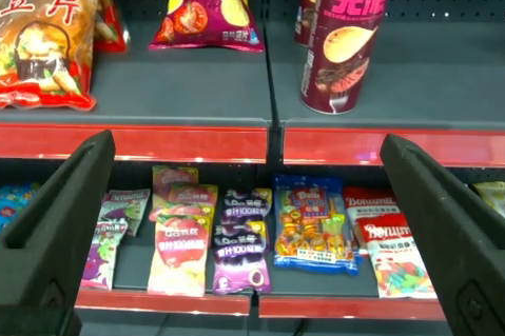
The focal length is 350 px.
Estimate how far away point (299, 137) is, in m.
0.375
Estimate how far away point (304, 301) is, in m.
0.653
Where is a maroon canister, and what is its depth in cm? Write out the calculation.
Location: (342, 33)
Opposite edges: (312, 28), (373, 41)
Span in the image = √((373 - 312)² + (41 - 28)²) = 62 px
Real span ≈ 6.0 cm
Distance = focal length · real span / span in the image = 350 · 6.0 / 62 = 33.9 cm
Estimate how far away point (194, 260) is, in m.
0.679
